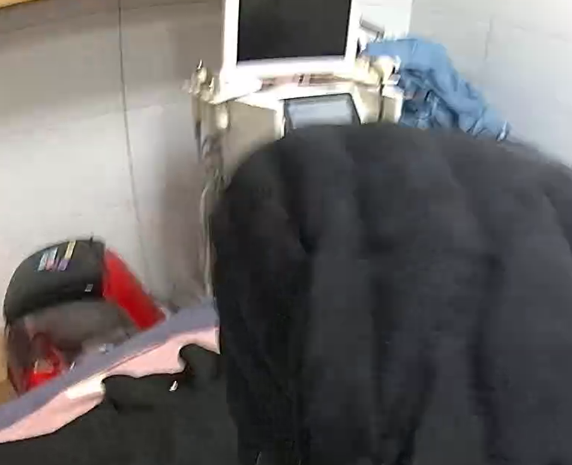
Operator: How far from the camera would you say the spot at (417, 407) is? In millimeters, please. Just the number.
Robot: 63
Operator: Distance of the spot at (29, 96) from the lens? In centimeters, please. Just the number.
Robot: 110.0
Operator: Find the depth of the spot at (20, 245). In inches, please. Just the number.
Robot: 48.9
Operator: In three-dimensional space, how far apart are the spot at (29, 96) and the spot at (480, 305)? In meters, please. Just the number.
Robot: 1.341
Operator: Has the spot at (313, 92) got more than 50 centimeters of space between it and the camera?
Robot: Yes.
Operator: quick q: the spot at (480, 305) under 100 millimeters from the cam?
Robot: Yes.
